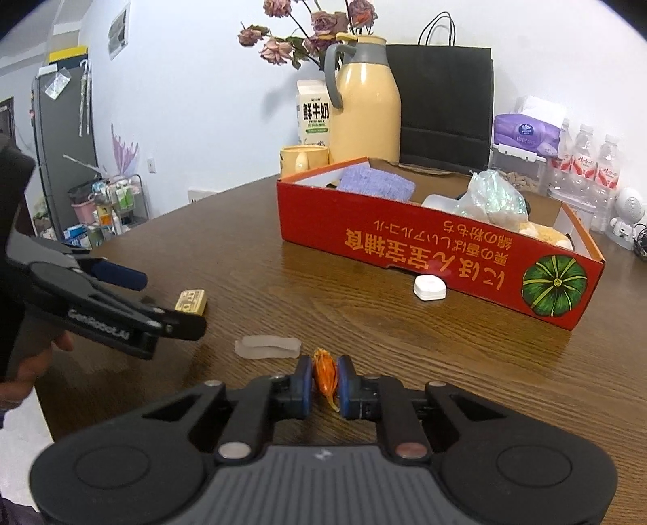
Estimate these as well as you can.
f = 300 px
So how far away from us is the point at (310,227) in this picture?

I'd estimate 313 millimeters.

Between the point at (228,168) and the point at (428,399), what's the distance?

roughly 1192 millimeters

Please report the distance between the lens and the point at (354,398).

95 millimeters from the camera.

does the camera sit more than 900 millimeters from the point at (159,212)
Answer yes or no.

Yes

